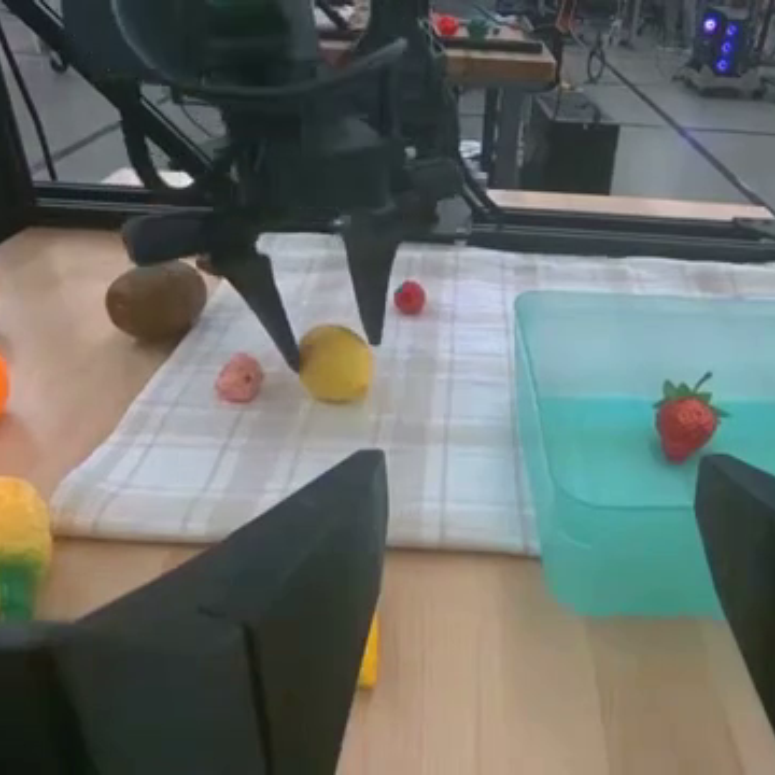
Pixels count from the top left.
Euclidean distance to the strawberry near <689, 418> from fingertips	28.7 centimeters
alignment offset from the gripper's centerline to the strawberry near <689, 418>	10.8 centimeters right, 9.4 centimeters down
